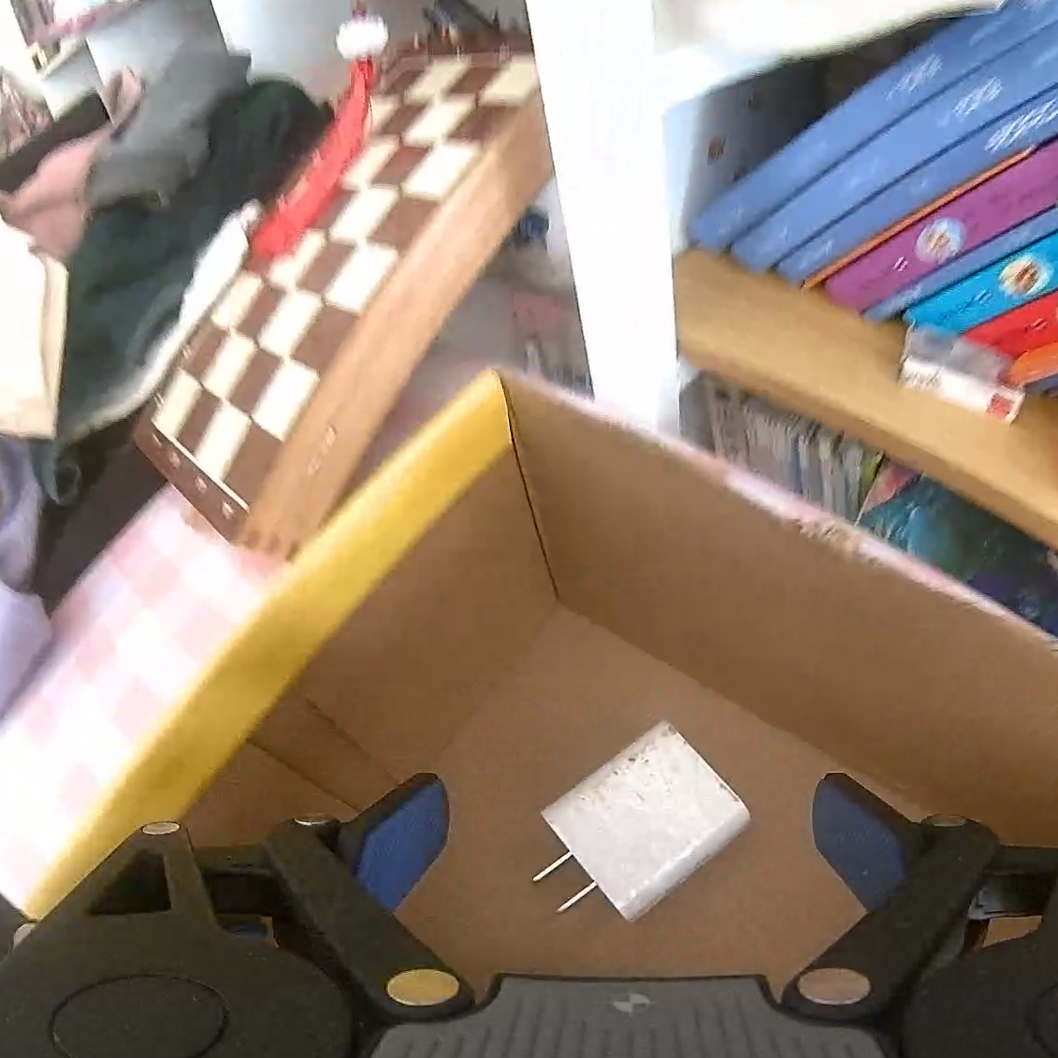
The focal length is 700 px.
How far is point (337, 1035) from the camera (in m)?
0.047
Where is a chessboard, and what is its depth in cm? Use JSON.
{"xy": [352, 248], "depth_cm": 27.0}
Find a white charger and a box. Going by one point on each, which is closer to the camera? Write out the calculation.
White charger: at (646, 823), depth ≈ 20.6 cm
Box: at (296, 594), depth ≈ 15.6 cm
Depths: 15.6 < 20.6
Closer: box
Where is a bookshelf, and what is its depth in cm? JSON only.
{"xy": [932, 444], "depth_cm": 25.9}
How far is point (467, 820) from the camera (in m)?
0.241
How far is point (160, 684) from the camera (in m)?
0.281
